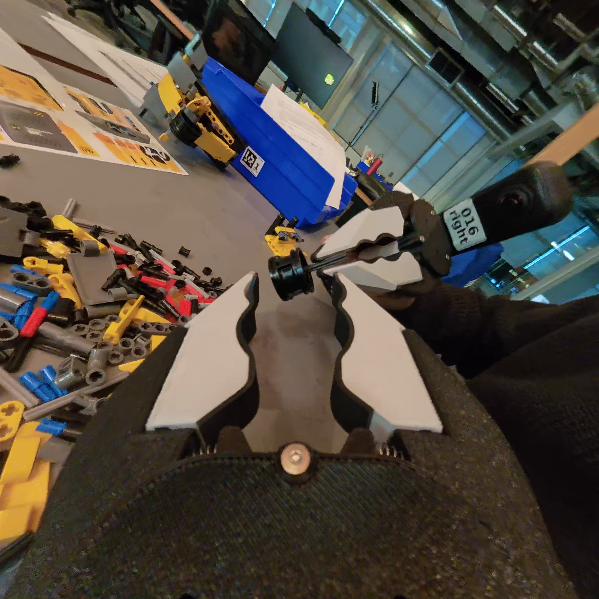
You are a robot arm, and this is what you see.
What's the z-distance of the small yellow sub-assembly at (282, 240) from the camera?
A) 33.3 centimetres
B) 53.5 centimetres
A
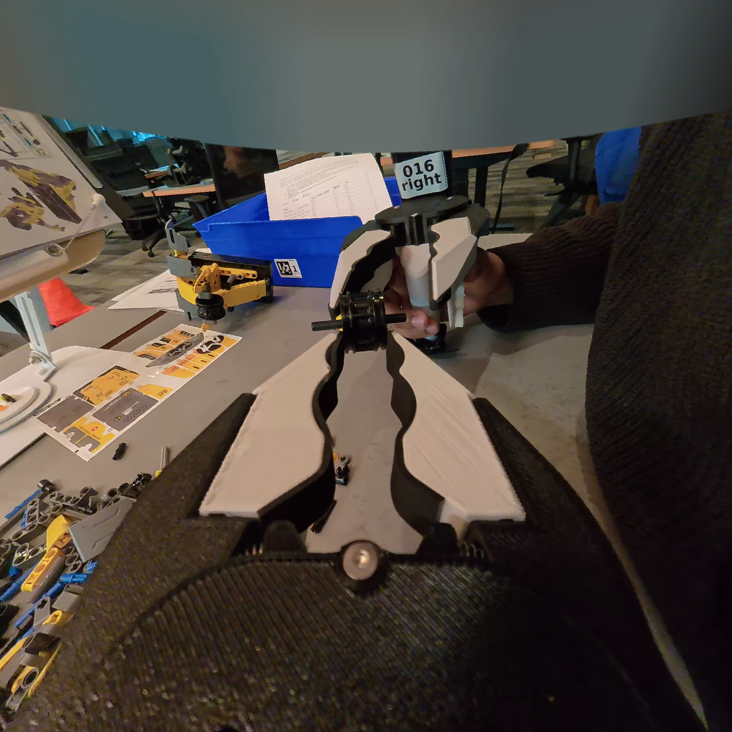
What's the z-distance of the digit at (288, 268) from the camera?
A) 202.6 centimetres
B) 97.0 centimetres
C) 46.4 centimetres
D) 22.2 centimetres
C
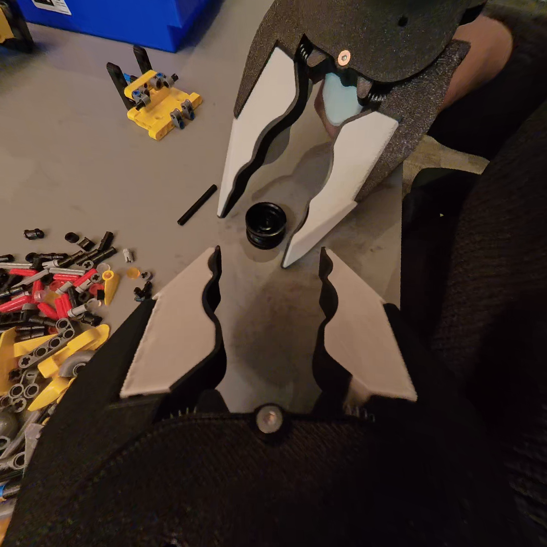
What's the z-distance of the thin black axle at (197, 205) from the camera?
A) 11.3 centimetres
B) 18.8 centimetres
B
